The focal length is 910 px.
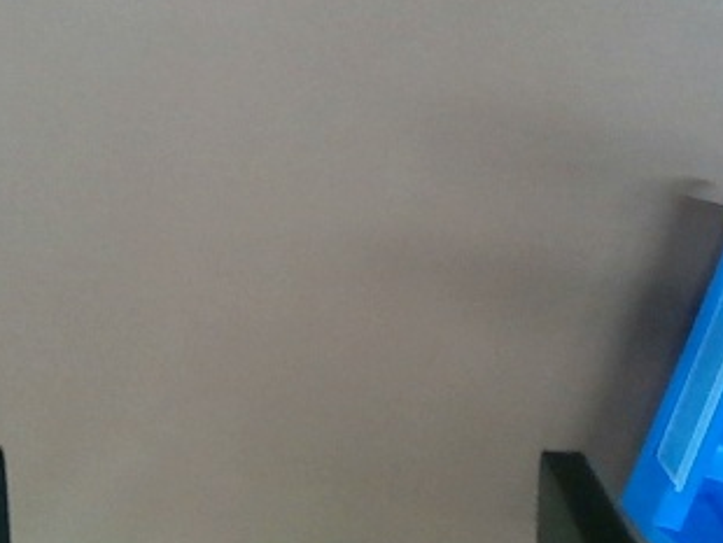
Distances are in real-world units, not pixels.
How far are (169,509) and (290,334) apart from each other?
0.174m

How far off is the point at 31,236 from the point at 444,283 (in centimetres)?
29.6

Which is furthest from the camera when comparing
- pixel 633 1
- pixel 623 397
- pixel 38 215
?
pixel 623 397

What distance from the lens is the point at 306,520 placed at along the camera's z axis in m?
0.716

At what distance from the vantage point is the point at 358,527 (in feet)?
2.357

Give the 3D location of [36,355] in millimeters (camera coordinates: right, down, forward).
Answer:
(-241, 61, 670)

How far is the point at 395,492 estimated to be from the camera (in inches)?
27.88

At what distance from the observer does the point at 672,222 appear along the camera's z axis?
63.7 cm

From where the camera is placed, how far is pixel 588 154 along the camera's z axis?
620 millimetres

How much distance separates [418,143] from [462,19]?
0.290ft

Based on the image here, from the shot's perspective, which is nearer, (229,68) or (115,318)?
(229,68)

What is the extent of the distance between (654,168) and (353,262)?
21.8cm

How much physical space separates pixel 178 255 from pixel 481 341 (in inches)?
8.91

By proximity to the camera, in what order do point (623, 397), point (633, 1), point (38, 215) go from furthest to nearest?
point (623, 397) → point (38, 215) → point (633, 1)

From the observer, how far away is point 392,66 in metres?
0.599

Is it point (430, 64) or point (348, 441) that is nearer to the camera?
point (430, 64)

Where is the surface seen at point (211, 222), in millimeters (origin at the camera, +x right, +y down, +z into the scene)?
(-106, -35, 635)

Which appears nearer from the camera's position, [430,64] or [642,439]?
[430,64]

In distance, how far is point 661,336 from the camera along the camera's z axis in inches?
26.20

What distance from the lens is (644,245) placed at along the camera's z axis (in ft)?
2.107

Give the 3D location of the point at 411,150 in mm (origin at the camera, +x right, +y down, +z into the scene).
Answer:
(34, -84, 618)

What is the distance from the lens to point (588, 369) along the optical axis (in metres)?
0.674

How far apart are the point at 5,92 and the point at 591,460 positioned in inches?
19.71
